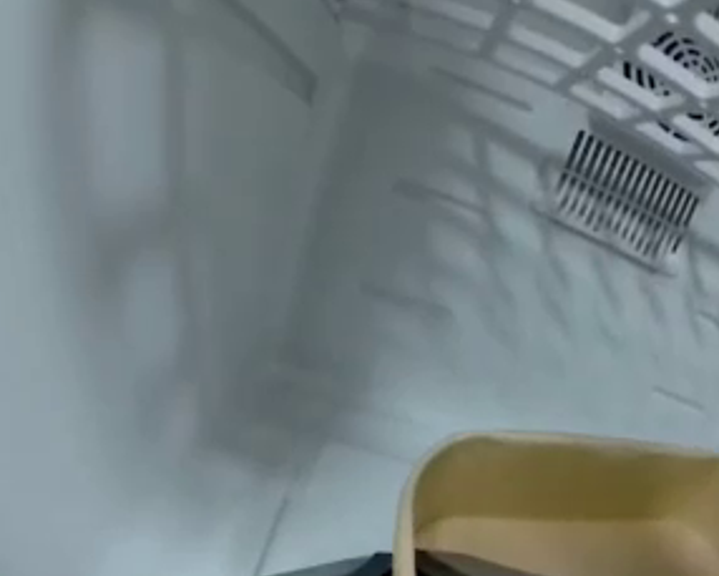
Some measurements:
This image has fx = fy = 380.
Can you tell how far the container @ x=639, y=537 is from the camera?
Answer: 108 mm
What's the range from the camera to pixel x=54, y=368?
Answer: 70 mm
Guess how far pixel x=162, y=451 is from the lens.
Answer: 121 mm
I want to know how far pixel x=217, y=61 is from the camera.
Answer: 95 mm
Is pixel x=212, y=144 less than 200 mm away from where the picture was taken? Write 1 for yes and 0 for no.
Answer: 1
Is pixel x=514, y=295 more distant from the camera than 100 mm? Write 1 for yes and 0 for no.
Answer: 1
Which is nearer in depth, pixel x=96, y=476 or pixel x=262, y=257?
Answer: pixel x=96, y=476
